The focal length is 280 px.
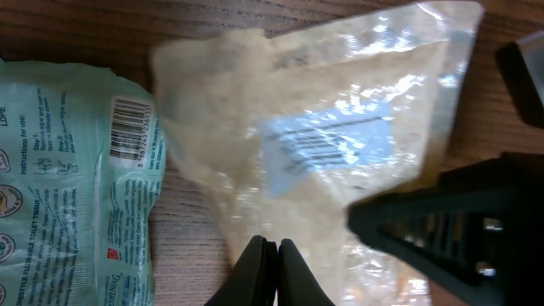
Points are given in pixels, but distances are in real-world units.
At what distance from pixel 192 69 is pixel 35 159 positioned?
0.074 meters

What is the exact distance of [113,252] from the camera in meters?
0.123

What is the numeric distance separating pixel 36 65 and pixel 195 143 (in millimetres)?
72

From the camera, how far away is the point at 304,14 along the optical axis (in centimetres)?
14.2

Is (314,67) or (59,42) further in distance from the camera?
(314,67)

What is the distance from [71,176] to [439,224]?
0.167 meters

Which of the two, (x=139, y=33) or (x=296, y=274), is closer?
(x=296, y=274)

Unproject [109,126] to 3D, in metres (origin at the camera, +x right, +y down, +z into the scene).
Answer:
(-0.066, -0.011, 0.110)

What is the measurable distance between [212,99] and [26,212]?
9.0 centimetres

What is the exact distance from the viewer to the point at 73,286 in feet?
0.392

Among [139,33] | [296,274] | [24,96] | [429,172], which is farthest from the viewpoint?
[429,172]

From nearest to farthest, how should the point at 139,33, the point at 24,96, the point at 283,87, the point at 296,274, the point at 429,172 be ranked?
the point at 296,274 < the point at 24,96 < the point at 139,33 < the point at 283,87 < the point at 429,172

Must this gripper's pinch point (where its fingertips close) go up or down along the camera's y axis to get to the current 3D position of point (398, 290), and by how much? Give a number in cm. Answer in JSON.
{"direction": "down", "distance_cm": 7.4}

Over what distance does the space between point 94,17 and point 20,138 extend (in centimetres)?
5.7

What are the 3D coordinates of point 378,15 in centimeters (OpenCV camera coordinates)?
(5.9, -7.7, 15.3)

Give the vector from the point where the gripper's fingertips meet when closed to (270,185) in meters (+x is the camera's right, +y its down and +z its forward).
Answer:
(-0.001, -0.015, 0.069)

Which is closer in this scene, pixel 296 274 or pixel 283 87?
pixel 296 274

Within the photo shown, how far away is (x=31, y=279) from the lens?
0.113m

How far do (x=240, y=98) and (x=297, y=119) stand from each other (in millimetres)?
34

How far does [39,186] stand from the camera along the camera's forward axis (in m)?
0.109

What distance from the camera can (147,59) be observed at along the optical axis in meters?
0.127

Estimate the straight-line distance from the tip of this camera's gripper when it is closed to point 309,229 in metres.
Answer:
0.089

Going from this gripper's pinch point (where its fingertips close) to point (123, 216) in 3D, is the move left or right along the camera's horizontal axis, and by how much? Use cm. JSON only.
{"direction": "left", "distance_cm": 6.4}

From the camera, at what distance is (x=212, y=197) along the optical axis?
0.158m

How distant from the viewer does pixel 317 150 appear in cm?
16.3

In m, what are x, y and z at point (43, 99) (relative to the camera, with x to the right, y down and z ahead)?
(-0.086, -0.020, 0.102)

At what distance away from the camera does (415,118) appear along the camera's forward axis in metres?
0.175
